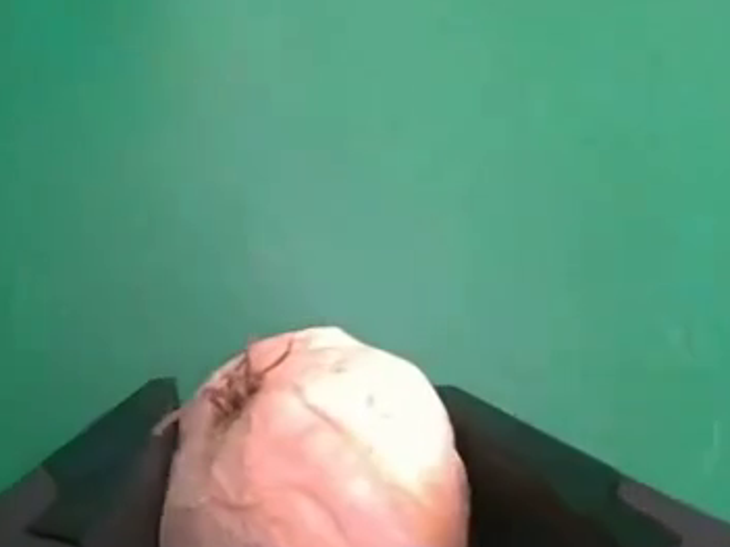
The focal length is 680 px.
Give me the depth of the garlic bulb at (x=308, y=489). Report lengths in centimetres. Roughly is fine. 8
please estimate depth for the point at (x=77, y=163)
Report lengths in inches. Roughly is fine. 5
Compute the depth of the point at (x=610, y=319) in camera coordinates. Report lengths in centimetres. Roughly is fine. 15
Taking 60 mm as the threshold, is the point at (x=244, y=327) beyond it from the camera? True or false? True.
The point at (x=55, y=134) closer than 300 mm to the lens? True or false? True.
